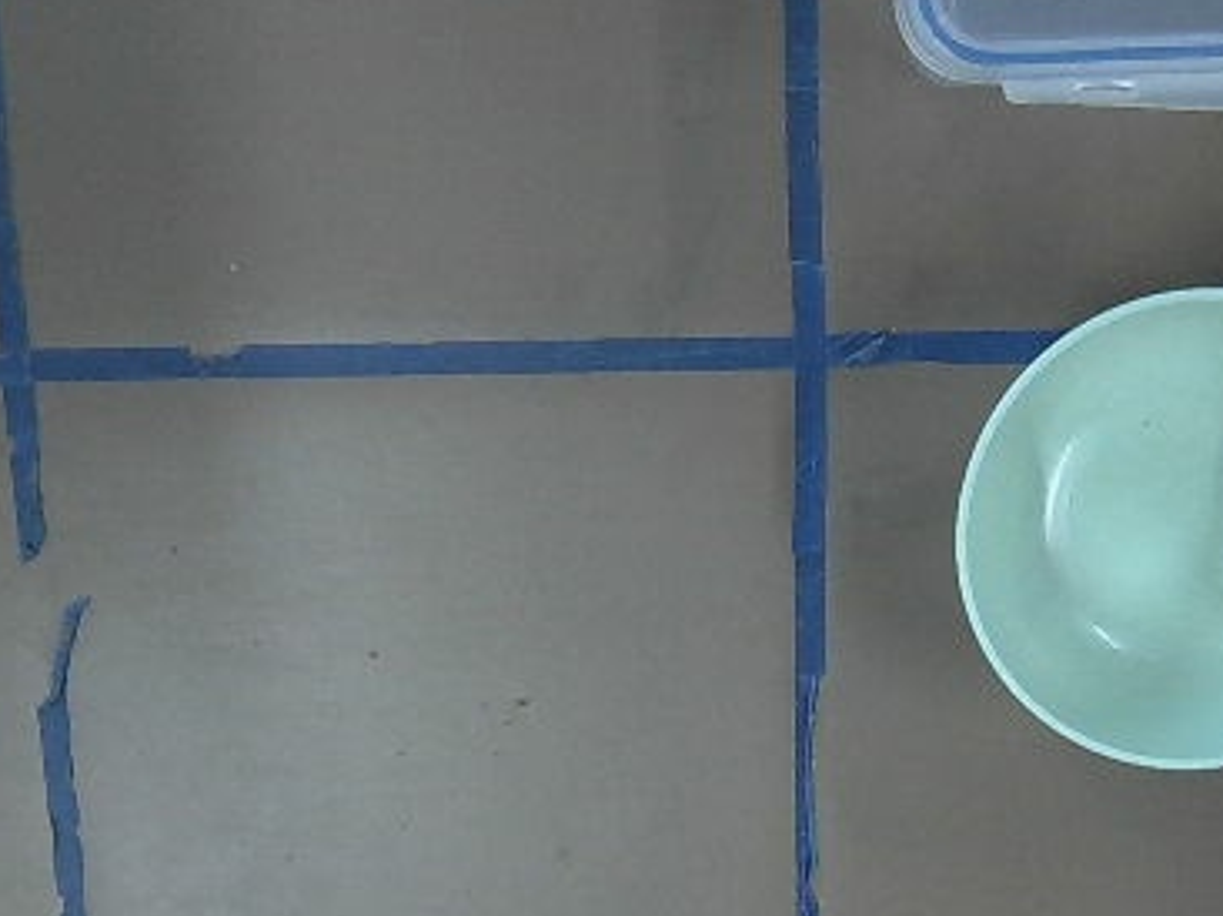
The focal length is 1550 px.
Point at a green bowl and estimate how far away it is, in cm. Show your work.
Position in the image: (1197, 516)
Edges: (1197, 292), (1197, 767)
Span in pixels = 767 − 292 = 475 px
Real span ≈ 13.3 cm
Distance = focal length × real span / span in pixels = 1550 × 13.3 / 475 = 43.4 cm
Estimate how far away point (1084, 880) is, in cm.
50.9
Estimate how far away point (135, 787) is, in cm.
50.2
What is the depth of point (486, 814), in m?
0.504
